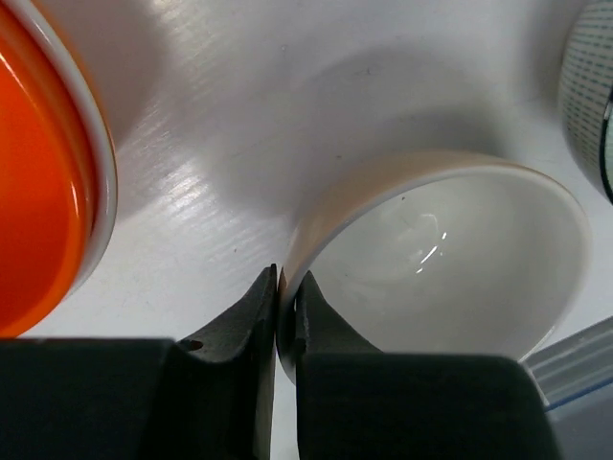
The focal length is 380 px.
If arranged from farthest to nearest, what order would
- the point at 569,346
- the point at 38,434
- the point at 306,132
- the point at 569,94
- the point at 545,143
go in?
the point at 569,346
the point at 545,143
the point at 306,132
the point at 569,94
the point at 38,434

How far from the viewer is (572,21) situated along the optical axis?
142 mm

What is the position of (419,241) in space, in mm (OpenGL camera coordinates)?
(56, -4, -184)

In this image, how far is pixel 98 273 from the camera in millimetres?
171

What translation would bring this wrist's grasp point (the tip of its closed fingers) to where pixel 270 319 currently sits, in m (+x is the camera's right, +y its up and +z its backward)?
(-0.003, -0.004, 0.056)

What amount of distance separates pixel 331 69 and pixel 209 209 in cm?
7.6

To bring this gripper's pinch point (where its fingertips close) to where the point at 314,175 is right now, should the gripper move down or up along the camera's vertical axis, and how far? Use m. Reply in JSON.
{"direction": "up", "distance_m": 0.042}

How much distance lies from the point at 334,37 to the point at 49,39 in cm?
9.1

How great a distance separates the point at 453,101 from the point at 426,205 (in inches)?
1.80

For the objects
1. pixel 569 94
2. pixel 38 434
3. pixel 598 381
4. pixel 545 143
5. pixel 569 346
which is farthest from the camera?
pixel 598 381

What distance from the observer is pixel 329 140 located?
0.153m

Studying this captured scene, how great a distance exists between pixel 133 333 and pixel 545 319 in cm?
19.3

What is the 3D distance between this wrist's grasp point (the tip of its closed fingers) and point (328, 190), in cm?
4.0

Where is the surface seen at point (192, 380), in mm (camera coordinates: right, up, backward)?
(-12, -15, -39)

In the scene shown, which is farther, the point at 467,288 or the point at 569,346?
the point at 569,346

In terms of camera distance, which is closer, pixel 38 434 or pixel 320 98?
pixel 38 434

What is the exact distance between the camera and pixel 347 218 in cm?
10.7

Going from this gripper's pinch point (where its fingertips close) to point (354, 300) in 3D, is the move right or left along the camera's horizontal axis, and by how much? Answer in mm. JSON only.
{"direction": "right", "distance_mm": 30}

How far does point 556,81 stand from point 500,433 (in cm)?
17.3

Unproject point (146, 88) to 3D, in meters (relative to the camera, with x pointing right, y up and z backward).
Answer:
(-0.056, 0.051, -0.132)

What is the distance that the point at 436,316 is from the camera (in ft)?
0.593

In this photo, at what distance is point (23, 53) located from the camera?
0.069 metres

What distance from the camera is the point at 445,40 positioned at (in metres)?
0.139

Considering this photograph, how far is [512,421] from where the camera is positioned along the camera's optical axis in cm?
3.1

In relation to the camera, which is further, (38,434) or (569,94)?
(569,94)

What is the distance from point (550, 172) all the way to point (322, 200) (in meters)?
0.116

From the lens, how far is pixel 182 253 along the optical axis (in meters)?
0.172
